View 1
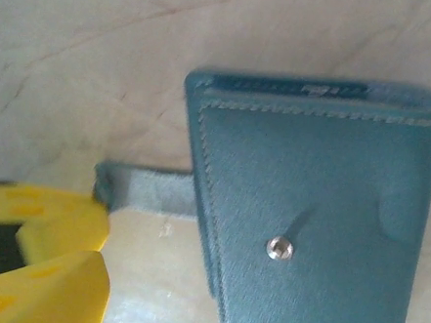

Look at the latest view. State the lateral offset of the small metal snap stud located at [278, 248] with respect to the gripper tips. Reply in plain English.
The off-center distance of the small metal snap stud located at [278, 248] from the gripper centerline is 1 mm right.

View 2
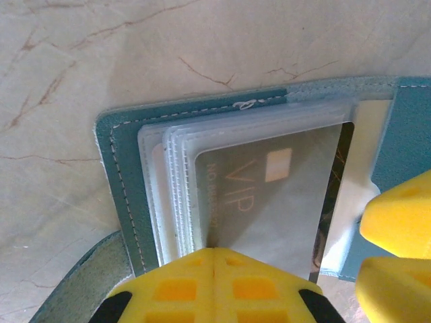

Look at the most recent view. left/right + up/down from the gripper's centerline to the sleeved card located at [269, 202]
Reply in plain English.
Lining up the fingers on the sleeved card located at [269, 202] means moving them 19 mm right and 20 mm up.

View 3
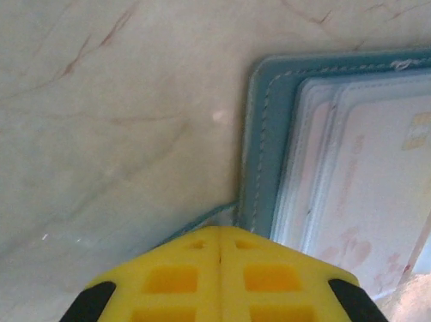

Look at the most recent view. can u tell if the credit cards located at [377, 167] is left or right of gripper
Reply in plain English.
To line up with the credit cards located at [377, 167], the gripper must shift right.

